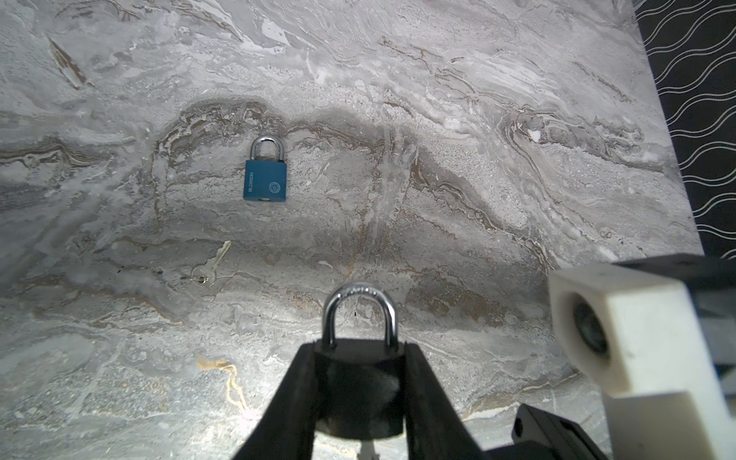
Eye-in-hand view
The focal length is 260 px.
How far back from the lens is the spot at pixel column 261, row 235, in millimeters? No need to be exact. Looks like 243 mm.
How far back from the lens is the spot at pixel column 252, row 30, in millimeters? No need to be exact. Looks like 281 mm.
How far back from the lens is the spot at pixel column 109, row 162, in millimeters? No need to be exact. Looks like 223 mm.
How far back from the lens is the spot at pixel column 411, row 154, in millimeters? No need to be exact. Looks like 301 mm.
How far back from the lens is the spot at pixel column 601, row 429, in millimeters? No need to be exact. Looks like 292 mm.
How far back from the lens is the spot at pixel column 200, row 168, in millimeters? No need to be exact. Looks like 241 mm.
